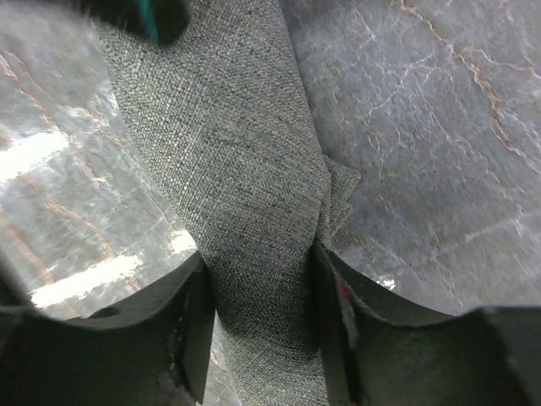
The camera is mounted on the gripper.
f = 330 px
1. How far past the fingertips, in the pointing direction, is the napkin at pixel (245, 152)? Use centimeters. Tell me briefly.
Still 0.6 centimeters.
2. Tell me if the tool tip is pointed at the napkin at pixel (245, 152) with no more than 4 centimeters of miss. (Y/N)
N.
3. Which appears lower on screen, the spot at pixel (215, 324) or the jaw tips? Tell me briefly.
The spot at pixel (215, 324) is lower in the 2D image.
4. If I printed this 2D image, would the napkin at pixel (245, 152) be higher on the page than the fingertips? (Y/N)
Y.
